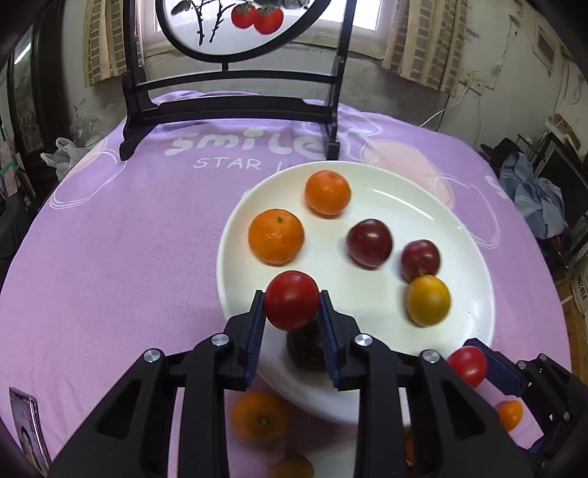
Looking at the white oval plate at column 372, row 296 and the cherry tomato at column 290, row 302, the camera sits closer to the cherry tomato.
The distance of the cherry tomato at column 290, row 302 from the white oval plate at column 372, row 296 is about 9.9 centimeters.
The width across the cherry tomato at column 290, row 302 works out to 3.0 centimeters.
